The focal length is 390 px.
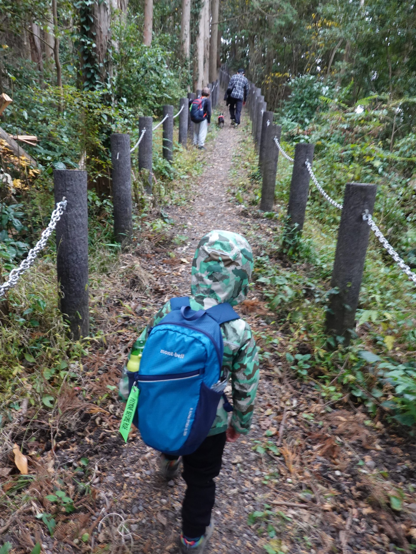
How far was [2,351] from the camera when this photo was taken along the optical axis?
288cm

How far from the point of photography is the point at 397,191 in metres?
6.51

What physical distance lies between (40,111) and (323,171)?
5401mm

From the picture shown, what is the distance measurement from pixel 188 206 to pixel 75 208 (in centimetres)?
453

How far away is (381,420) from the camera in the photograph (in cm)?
282

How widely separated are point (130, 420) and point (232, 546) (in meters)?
1.09

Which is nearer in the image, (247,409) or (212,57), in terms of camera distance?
(247,409)

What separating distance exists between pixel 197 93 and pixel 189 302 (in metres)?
15.4

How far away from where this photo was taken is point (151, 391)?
164cm

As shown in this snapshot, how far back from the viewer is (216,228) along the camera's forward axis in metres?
6.46

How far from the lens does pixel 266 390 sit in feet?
10.8

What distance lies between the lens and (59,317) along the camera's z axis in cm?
318

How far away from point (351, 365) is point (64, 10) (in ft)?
31.0

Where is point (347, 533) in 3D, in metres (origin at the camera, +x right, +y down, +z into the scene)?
(0.78, 1.44, 2.19)

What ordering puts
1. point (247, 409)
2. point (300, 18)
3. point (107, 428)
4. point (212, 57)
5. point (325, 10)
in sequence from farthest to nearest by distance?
point (212, 57)
point (300, 18)
point (325, 10)
point (107, 428)
point (247, 409)

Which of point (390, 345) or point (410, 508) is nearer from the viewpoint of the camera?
point (410, 508)

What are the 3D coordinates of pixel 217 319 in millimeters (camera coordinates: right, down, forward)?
(43, 185, 1713)

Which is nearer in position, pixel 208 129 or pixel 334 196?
pixel 334 196

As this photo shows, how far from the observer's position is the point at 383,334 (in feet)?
11.3

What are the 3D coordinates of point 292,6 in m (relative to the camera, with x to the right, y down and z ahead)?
(4.67, -14.96, 21.62)

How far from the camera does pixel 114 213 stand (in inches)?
195

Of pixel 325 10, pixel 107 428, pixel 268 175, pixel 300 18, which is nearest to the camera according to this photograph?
pixel 107 428

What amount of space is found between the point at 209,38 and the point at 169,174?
2077 centimetres
